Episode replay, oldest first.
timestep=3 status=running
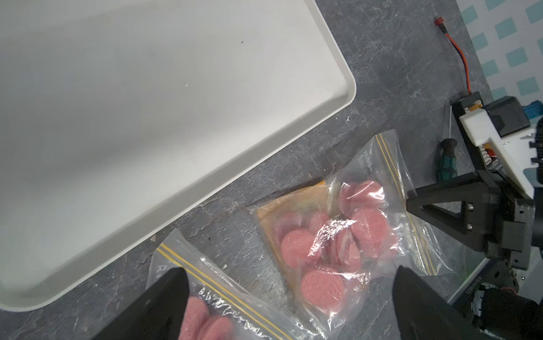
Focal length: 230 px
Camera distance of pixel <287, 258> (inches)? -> 10.1
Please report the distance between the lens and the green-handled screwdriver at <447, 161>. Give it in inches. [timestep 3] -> 14.1
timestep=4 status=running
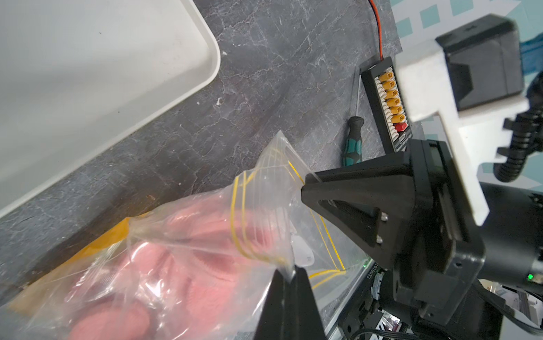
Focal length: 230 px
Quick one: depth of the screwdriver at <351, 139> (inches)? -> 12.5
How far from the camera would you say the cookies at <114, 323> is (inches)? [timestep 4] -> 7.0
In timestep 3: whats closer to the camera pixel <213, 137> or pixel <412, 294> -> pixel <412, 294>
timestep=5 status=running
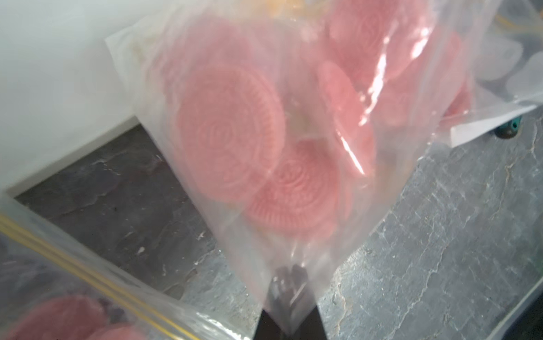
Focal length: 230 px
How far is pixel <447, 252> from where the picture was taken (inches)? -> 8.6
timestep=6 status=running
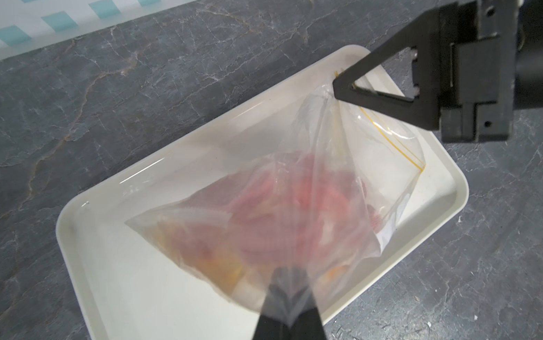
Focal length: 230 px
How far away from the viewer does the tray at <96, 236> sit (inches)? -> 10.2
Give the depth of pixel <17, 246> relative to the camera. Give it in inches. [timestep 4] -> 6.6
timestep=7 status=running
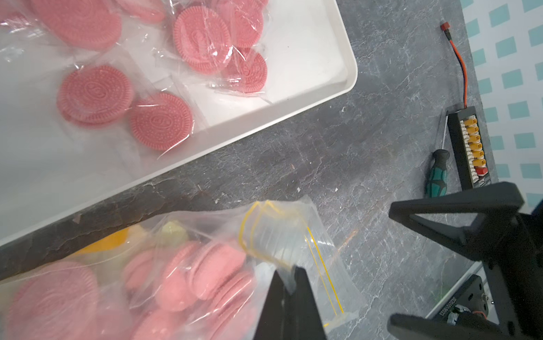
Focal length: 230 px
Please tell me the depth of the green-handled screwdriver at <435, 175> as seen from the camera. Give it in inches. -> 13.4
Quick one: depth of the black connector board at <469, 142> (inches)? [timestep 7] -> 14.9
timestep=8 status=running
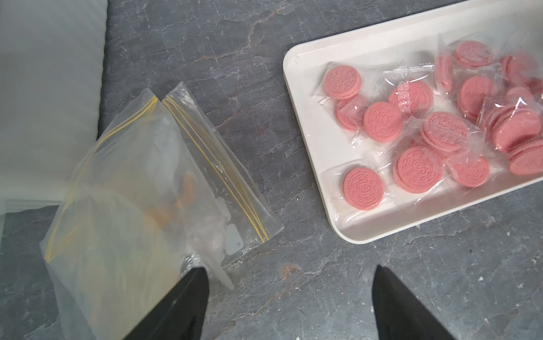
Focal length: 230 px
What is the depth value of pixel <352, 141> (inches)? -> 10.4
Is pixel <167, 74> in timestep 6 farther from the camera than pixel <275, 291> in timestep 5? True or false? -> True.
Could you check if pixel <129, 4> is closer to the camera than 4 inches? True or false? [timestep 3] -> False.
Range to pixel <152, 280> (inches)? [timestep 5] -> 6.9
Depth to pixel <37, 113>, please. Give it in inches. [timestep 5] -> 6.6
